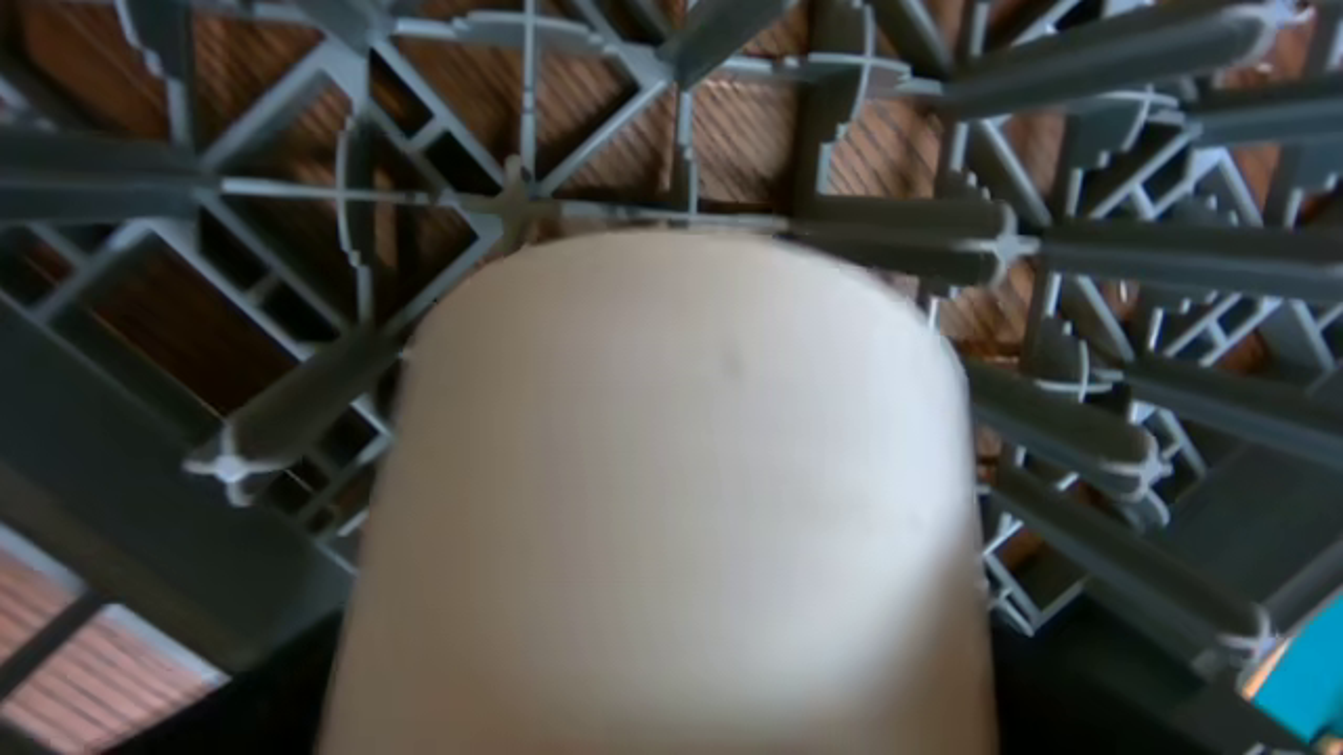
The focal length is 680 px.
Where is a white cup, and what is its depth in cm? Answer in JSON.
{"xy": [672, 483], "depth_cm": 6.3}
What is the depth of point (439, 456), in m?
0.072
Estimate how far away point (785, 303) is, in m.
0.073
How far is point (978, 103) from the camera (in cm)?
16.9
